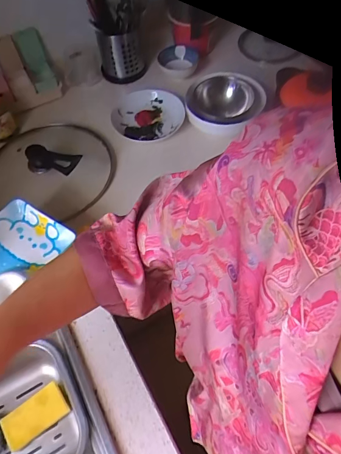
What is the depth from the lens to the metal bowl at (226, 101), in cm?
87.2
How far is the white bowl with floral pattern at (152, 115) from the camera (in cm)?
92.6
